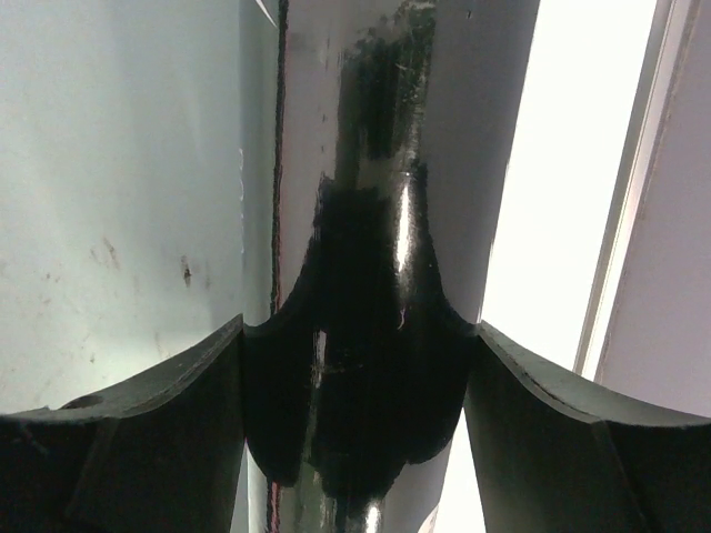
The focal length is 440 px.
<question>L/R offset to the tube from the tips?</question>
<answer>Right 6 millimetres.</answer>
